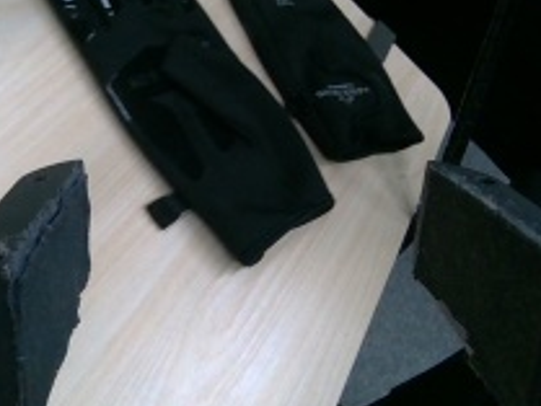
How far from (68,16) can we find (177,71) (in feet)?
0.20

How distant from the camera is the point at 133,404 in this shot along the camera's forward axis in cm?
21.9

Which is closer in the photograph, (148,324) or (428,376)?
(148,324)

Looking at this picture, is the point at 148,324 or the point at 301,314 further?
the point at 301,314

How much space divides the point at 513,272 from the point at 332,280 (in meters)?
0.23

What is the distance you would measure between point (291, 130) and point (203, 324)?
12.0 cm

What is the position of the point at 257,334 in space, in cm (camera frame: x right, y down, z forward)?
(-0.7, 6.1, 26.6)

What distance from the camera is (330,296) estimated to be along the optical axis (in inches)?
11.90

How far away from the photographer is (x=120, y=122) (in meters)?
0.27

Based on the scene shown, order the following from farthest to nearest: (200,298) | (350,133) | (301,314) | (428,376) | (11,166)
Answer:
1. (428,376)
2. (350,133)
3. (301,314)
4. (200,298)
5. (11,166)

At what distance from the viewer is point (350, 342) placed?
29.8cm

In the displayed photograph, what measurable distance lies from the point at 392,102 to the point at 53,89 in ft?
0.74

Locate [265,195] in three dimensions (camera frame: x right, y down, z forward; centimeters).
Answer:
(-0.3, -0.4, 28.4)

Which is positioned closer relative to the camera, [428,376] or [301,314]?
[301,314]

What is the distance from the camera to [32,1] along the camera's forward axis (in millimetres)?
265

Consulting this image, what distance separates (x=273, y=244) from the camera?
0.27 metres

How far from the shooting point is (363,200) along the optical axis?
350 mm

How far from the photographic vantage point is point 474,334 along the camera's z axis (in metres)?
0.09

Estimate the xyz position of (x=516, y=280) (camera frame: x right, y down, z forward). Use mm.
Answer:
(32, 10, 78)

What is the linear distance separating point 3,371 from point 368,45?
0.40m

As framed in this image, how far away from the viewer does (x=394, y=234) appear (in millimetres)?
354

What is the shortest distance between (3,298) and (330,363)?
241 millimetres

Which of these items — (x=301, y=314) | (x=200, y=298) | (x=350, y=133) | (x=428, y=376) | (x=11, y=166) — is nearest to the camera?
(x=11, y=166)
